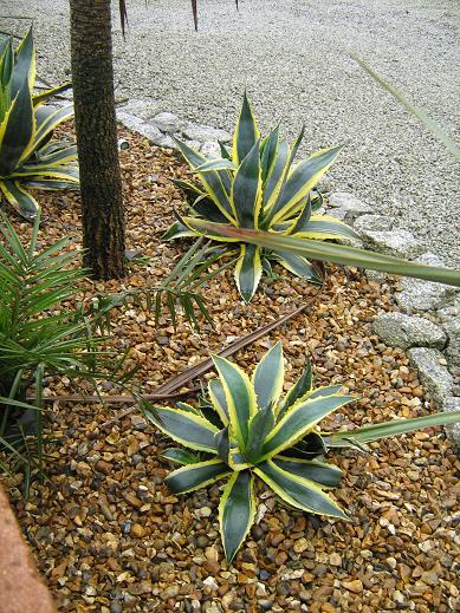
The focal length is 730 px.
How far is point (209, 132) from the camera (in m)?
3.736
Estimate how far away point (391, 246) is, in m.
2.965
